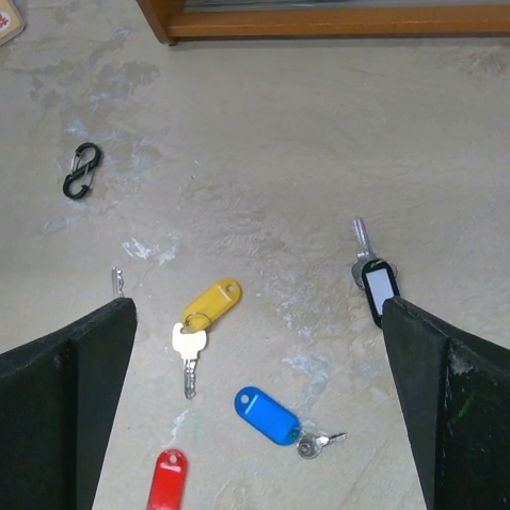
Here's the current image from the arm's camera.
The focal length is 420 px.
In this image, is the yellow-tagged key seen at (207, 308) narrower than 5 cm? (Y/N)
Y

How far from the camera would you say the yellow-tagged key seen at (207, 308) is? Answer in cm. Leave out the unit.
30.2

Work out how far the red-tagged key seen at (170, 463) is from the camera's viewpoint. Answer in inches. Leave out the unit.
11.2

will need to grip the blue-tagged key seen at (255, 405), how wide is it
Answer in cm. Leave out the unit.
2.3

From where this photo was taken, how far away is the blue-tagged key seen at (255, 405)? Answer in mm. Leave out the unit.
283

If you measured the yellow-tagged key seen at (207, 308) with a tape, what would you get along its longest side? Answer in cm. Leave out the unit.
5.0

